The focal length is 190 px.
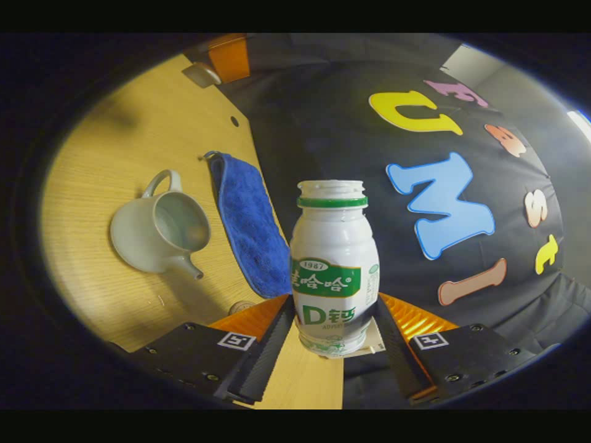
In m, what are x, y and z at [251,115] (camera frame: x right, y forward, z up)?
(-0.184, 0.570, 0.456)

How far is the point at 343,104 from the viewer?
1.649ft

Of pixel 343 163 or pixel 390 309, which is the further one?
pixel 343 163

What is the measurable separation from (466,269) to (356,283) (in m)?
0.649

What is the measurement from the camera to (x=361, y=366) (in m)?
0.454

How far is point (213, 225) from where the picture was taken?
10.21 inches

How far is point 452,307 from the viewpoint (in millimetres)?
421

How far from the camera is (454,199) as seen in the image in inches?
15.98

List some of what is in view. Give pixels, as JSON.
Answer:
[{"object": "open teapot", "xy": [157, 231]}, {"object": "uncapped water bottle", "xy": [333, 271]}]

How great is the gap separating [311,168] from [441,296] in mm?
668

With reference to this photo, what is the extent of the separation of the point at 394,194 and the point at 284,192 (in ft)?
1.080

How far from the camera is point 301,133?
0.560 m

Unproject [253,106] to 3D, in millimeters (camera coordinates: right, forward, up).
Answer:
(-178, 546, 496)

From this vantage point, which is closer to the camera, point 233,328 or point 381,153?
point 233,328

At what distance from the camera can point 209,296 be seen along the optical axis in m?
0.188

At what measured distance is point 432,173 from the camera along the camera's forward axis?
16.81 inches

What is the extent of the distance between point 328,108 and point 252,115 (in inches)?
11.03

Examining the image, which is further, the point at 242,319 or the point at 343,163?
the point at 343,163
